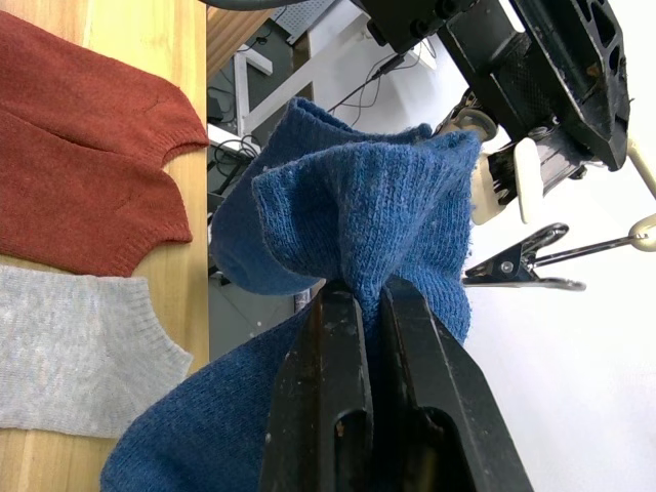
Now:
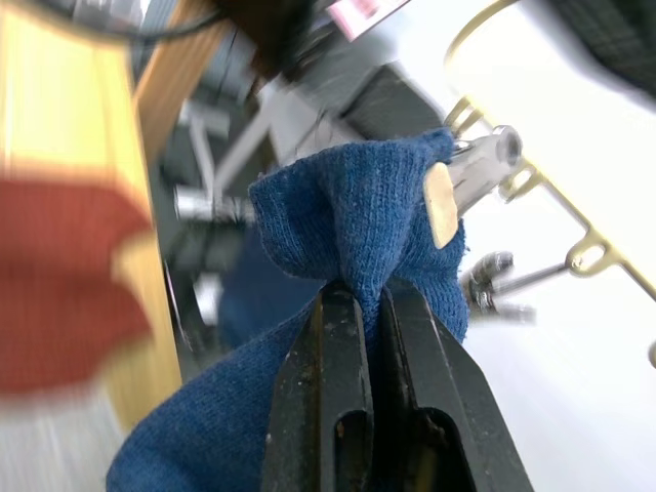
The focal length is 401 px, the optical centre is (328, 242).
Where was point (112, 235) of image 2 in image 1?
[167, 142]
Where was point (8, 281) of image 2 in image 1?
[72, 161]
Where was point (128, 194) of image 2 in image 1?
[187, 107]
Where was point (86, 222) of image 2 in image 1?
[146, 124]
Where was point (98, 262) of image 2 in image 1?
[152, 164]
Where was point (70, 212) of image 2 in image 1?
[133, 111]
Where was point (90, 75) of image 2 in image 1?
out of view
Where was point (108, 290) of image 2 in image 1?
[157, 192]
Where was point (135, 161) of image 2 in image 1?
[198, 77]
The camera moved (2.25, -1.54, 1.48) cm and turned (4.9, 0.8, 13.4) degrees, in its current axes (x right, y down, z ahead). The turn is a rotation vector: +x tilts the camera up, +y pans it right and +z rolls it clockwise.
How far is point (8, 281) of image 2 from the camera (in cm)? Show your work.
Same point in image 1: (72, 161)
Lens distortion: small
With the camera's turn undone = (72, 161) rotated by (-4.9, -0.8, -13.4) degrees = (58, 257)
Shift in x = 58 − 8 = 50 px
Pixels from centre = 58 − 328 = -270 px
Depth = (focal length × move right − pixels from centre × move ahead) / shift = (401 × 2.25 − (-270) × 1.48) / 50 = (902.25 − (-399.6)) / 50 = 1301.85 / 50 = 26.0 cm
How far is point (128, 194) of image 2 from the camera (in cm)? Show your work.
Same point in image 1: (187, 107)
Lens distortion: small
With the camera's turn undone = (187, 107) rotated by (-4.9, -0.8, -13.4) degrees = (161, 179)
Shift in x = 161 − 128 = 33 px
Pixels from centre = 161 − 328 = -167 px
Depth = (focal length × move right − pixels from centre × move ahead) / shift = (401 × 2.25 − (-167) × 1.48) / 33 = (902.25 − (-247.16)) / 33 = 1149.41 / 33 = 34.8 cm
